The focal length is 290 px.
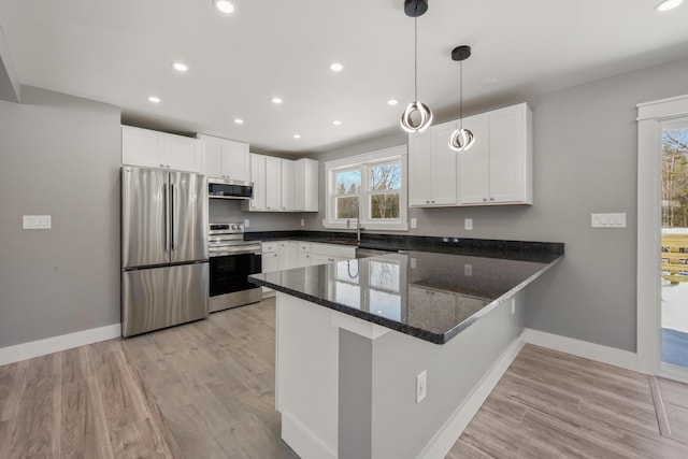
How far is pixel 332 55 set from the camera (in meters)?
2.14

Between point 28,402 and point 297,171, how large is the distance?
405 cm

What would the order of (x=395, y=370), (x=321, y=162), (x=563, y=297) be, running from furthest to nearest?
1. (x=321, y=162)
2. (x=563, y=297)
3. (x=395, y=370)

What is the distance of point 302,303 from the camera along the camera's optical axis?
56.5 inches

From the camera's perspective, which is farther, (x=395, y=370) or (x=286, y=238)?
(x=286, y=238)

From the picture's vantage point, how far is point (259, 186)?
4.63m

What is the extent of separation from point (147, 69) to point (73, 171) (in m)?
1.41

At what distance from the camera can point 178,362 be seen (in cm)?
248

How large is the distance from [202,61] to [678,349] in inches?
175

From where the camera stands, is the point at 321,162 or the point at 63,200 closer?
the point at 63,200

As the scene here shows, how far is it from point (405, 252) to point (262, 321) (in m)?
1.88

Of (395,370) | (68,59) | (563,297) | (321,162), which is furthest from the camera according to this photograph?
(321,162)

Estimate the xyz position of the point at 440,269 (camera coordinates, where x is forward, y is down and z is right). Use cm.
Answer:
(169, 23, 56)

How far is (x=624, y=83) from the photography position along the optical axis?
7.82ft

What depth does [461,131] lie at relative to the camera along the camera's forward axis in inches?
85.8

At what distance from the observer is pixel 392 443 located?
116 centimetres

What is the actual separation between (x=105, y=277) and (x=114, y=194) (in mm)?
886

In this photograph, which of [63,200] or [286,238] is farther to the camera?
[286,238]

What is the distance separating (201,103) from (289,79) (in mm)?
1111

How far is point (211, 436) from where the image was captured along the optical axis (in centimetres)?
165

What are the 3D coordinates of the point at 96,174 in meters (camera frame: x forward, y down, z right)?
(2.99, -0.56, -2.54)

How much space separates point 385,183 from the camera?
4.23 meters

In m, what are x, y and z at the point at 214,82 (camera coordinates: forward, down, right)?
(2.55, -1.29, -1.13)
